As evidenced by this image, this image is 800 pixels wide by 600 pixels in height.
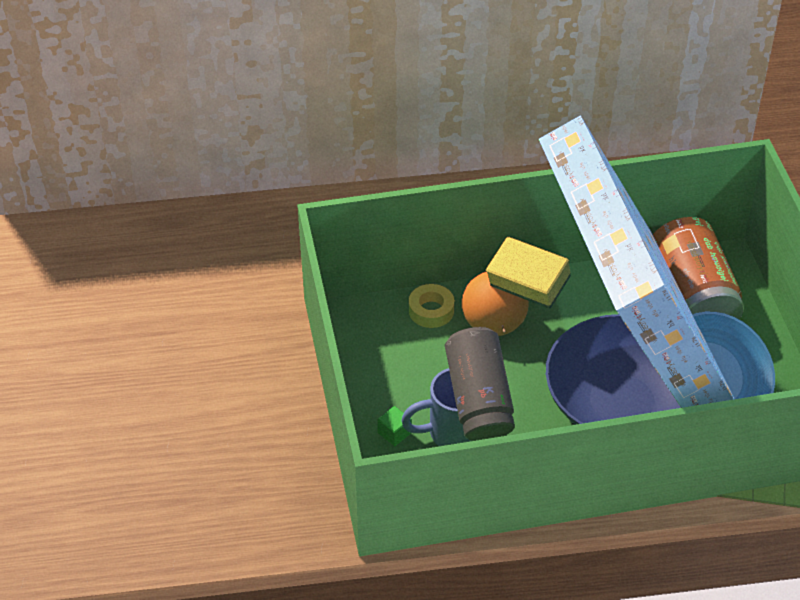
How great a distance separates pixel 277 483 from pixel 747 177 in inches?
28.23

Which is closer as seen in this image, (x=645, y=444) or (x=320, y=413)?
(x=645, y=444)

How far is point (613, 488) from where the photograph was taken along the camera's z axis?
1825mm

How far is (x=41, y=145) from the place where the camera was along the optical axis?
2.201 m

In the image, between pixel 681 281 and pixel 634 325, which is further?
pixel 681 281

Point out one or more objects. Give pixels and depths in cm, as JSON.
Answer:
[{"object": "box", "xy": [633, 267], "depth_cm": 168.4}]

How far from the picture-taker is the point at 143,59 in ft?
6.944

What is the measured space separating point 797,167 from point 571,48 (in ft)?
4.727

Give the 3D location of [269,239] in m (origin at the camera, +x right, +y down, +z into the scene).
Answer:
(-0.174, -0.081, 2.163)

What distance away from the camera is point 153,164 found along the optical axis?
225.3cm

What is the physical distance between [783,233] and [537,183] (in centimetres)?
31.3

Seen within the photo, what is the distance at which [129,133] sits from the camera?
2206 mm

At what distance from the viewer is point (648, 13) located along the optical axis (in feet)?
7.128

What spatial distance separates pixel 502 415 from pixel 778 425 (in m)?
0.306

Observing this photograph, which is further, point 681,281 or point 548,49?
point 548,49

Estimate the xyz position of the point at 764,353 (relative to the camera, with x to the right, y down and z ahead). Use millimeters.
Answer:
(432, 63, 1922)

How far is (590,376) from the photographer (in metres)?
1.991

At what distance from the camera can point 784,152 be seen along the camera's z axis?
3.529m
